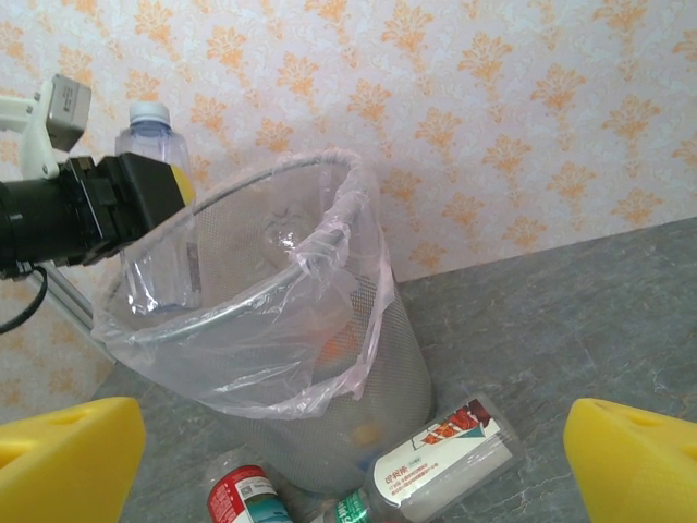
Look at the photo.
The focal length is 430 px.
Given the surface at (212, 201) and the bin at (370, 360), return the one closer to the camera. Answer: The bin at (370, 360)
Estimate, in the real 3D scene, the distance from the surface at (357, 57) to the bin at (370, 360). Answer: 365 millimeters
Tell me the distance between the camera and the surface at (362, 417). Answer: 380 millimeters
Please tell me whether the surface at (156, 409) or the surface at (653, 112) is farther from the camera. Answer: The surface at (156, 409)
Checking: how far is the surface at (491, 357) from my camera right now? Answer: 506 millimeters
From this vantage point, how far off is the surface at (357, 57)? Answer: 508 millimeters
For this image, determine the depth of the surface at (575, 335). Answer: 483 millimeters
